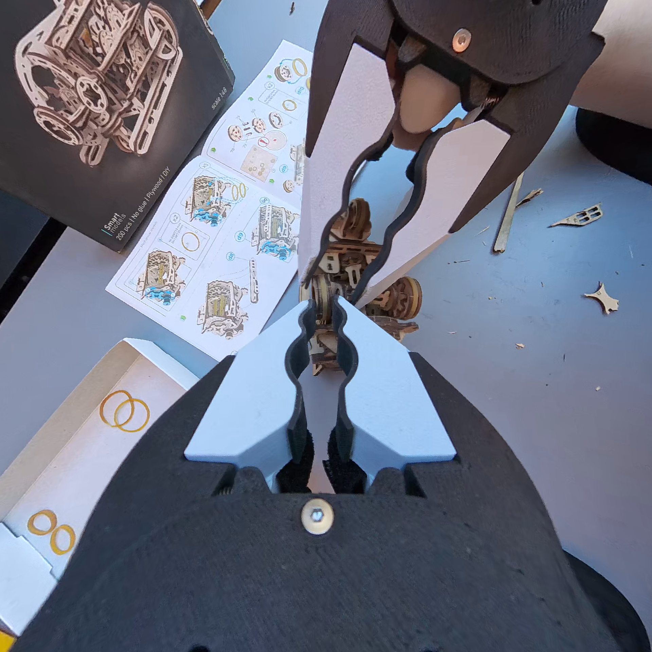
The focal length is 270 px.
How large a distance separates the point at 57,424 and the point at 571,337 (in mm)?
417

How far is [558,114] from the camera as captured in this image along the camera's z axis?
0.10 m

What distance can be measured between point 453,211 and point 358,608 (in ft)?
0.44

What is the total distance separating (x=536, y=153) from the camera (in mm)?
109

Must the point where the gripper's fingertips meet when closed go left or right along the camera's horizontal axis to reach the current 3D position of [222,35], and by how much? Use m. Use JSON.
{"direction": "left", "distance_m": 0.106}

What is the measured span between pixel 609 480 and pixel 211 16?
22.33 inches

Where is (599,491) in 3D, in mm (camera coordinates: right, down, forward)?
(213, 129, 213)

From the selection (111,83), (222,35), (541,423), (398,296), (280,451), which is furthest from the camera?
(222,35)

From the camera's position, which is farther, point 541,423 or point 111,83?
point 541,423

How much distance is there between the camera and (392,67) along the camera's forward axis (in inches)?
4.55

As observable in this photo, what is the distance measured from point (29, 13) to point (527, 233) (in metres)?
0.37

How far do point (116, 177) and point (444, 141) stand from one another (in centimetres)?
24.0

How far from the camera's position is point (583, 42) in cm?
9.3

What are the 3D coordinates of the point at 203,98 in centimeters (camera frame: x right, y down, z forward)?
(-10.9, -20.1, 24.2)

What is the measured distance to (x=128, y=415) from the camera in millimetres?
229

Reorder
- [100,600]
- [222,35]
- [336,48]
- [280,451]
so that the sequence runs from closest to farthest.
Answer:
[100,600], [280,451], [336,48], [222,35]

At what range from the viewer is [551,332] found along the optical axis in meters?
0.23

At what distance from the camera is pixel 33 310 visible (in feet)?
0.80

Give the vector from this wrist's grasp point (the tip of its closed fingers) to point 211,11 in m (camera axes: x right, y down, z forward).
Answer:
(-0.120, -0.318, 0.136)

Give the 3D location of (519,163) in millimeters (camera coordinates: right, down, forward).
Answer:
(78, -66, 111)

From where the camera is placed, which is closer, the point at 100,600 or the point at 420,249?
the point at 100,600

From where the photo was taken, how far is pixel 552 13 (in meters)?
0.09

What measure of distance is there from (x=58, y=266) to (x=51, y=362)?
0.09 meters

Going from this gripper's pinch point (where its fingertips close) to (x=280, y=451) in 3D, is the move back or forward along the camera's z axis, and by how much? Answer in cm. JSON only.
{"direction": "back", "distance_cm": 8.2}

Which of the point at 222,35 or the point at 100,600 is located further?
the point at 222,35

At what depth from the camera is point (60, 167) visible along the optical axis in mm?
186

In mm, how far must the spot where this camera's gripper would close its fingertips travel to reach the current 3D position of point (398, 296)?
47
